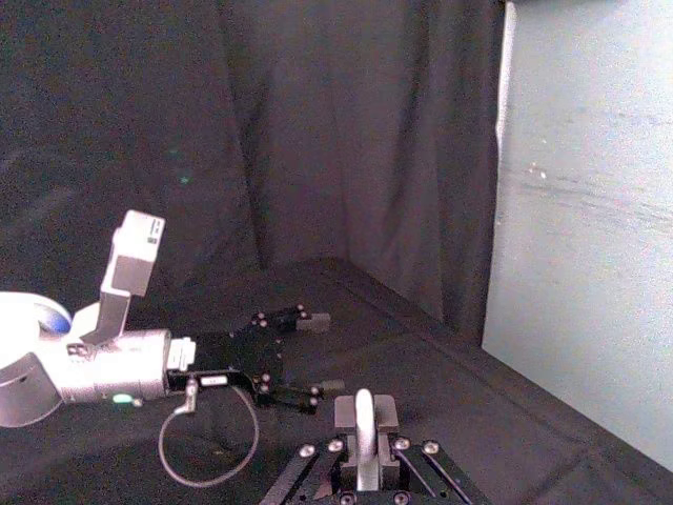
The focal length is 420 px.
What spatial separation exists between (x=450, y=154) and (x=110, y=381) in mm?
711

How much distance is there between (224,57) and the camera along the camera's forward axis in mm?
681

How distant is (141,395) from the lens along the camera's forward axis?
34.7 cm

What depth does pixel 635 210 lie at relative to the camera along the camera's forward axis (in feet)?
2.074

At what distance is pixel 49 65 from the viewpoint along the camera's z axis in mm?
603

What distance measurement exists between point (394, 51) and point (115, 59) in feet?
1.539

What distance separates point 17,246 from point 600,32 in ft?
3.208

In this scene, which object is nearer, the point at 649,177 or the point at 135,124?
the point at 649,177

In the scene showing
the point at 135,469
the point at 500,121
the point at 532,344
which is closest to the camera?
the point at 135,469

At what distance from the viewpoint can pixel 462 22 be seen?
741 millimetres

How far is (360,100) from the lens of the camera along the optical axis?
0.780m

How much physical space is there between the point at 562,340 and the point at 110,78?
913 mm

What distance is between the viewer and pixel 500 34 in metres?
0.747

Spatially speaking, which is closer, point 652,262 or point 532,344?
point 652,262

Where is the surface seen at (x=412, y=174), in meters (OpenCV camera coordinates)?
(0.157, -0.161, 0.849)

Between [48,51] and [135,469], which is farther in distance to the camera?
[48,51]

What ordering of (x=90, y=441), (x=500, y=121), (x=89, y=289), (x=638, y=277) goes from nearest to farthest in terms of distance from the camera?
(x=90, y=441) < (x=638, y=277) < (x=89, y=289) < (x=500, y=121)

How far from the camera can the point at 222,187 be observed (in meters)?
0.765

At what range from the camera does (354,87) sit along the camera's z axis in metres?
0.770

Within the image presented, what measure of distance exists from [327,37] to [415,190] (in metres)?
0.338

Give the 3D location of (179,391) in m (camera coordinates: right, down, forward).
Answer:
(-0.143, 0.126, 0.375)

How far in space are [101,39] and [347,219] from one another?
52.1cm

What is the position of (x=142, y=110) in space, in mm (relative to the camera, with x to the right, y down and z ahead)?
(-313, -230, 666)
